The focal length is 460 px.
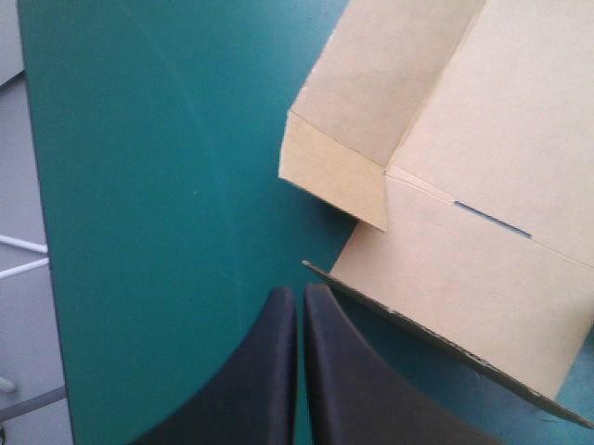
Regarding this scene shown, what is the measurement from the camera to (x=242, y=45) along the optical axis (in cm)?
45.4

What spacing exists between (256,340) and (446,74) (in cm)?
35.1

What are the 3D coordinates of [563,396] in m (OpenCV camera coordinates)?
(0.184, 0.134, 0.315)

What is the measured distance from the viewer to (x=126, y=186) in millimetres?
463

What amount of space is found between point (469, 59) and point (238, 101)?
0.21m

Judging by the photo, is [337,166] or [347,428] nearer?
[347,428]

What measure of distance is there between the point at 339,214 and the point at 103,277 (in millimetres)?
240

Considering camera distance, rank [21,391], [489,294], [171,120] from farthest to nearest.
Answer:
[21,391] → [171,120] → [489,294]

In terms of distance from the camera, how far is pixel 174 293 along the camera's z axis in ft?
1.39

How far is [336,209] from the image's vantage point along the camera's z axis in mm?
391

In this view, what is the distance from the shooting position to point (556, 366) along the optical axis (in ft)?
1.05

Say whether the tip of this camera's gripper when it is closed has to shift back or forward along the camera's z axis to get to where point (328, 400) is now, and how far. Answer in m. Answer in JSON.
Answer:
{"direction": "back", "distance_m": 0.050}

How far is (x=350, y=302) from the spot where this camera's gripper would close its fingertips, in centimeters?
26.1

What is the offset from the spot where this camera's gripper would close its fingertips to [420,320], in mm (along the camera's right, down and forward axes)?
(96, 61, 232)

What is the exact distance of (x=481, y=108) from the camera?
0.37 m

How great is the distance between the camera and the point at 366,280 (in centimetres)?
37.1

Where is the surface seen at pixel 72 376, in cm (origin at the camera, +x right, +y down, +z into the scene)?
(-20.7, 16.7, 43.6)

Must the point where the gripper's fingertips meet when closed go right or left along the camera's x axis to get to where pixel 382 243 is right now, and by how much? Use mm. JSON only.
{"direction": "right", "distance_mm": 71}

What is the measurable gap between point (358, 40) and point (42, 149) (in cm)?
36.3

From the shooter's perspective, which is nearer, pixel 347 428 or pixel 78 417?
pixel 347 428

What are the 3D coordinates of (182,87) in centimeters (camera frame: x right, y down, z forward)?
(-11.2, -11.4, 46.7)

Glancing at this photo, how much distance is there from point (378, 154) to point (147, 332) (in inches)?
10.34

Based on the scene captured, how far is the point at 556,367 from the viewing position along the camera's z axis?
319 mm

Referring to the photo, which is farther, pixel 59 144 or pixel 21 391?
pixel 21 391

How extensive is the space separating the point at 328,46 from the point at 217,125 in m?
0.14

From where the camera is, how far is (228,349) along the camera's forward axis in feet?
1.30

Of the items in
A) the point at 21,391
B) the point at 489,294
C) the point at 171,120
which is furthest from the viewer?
the point at 21,391
